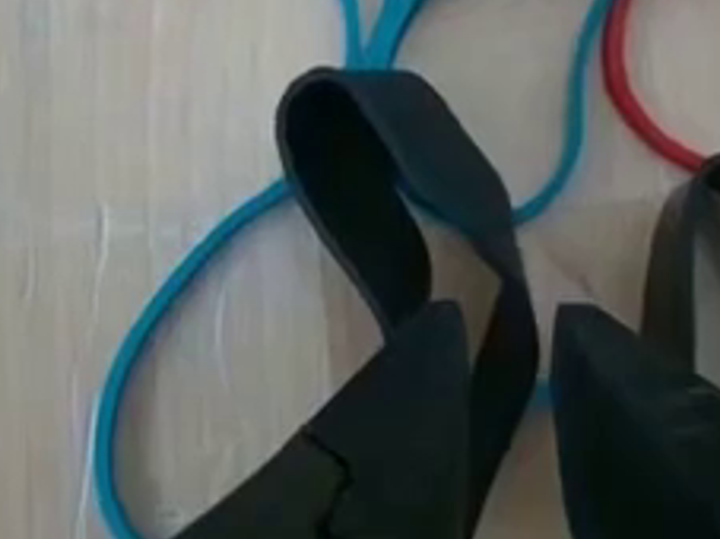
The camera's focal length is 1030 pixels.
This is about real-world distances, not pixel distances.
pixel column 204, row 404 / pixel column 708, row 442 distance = 2.8 inches
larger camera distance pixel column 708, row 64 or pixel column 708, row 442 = pixel column 708, row 64
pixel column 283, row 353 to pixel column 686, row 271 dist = 2.0 inches
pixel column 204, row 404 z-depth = 5.0 inches
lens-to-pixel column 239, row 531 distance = 2.5 inches
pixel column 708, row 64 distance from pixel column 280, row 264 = 2.5 inches
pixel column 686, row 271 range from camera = 4.9 inches
